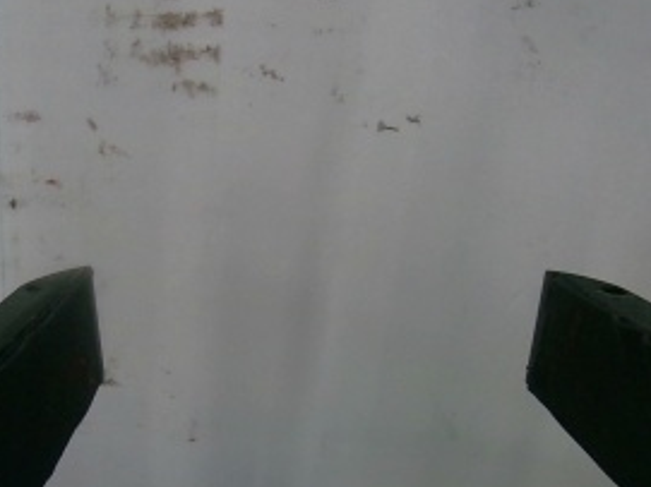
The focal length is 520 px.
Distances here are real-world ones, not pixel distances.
**how far apart the spot at pixel (39, 121) and the spot at pixel (359, 310)**
14 centimeters

**What is the depth value of the spot at pixel (568, 87)?**
20 centimeters

**How far are the spot at pixel (359, 291) and the spot at pixel (315, 418) from each other?**
6 centimeters

**Figure out whether the spot at pixel (359, 310) or the spot at pixel (39, 121) is nearer the camera.**
the spot at pixel (39, 121)

